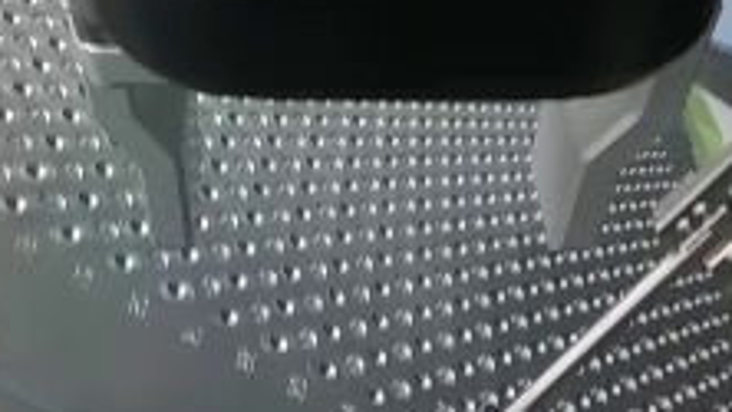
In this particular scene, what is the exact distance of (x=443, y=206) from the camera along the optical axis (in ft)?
1.592

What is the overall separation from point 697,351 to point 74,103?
0.338 m

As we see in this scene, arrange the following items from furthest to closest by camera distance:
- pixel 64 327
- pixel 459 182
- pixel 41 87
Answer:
1. pixel 459 182
2. pixel 41 87
3. pixel 64 327

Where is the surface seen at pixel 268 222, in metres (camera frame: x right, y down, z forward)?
(-0.038, 0.007, 0.392)

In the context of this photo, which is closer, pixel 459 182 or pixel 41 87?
pixel 41 87

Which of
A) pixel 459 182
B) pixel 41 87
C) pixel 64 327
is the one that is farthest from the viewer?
pixel 459 182

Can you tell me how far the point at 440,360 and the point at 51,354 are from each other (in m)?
0.162

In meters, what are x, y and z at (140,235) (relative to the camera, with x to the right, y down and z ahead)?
(-0.079, 0.010, 0.345)

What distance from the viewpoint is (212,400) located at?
307mm

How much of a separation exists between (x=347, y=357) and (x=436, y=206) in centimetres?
13.7

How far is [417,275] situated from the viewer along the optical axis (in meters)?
0.427

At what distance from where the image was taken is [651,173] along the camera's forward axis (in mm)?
686

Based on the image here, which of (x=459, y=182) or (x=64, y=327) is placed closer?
(x=64, y=327)

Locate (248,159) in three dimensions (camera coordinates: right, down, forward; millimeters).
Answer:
(-49, -19, 417)

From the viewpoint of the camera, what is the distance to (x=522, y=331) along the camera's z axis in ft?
1.453

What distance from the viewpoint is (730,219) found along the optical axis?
1.035 ft

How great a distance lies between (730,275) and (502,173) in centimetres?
23.4

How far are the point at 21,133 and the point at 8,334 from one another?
92mm

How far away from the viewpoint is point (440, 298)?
0.425 metres

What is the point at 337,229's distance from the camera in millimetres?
417

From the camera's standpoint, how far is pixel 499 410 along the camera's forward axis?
0.391m

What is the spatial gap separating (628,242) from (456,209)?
140 mm
